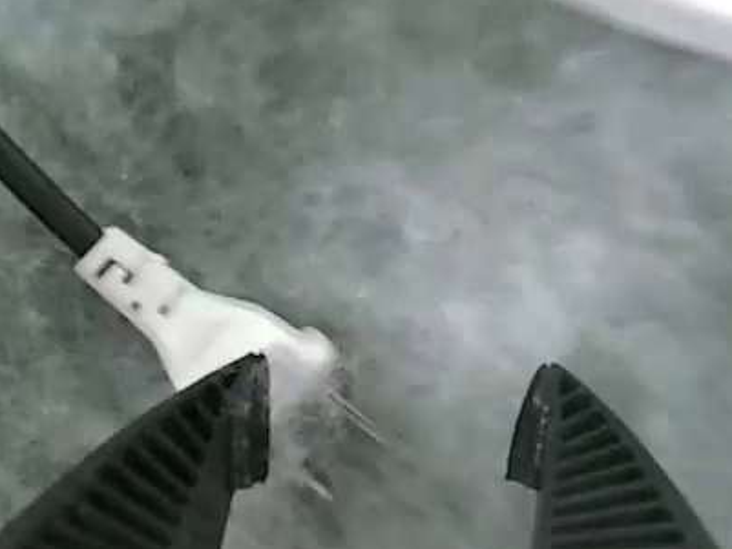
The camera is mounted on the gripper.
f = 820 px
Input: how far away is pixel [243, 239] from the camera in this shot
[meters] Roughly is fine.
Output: 0.13 m.
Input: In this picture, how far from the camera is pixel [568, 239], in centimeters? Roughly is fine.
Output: 14 cm.
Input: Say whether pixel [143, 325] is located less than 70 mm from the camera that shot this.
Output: No.
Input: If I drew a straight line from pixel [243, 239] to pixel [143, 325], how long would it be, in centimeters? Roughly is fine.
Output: 2 cm.
